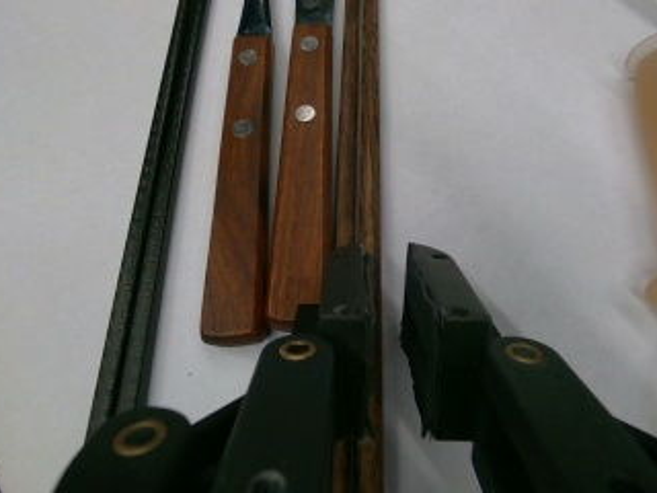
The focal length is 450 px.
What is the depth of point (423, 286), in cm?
8.1
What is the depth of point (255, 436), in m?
0.050
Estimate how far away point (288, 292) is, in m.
0.111
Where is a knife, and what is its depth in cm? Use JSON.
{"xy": [302, 202], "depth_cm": 11.9}
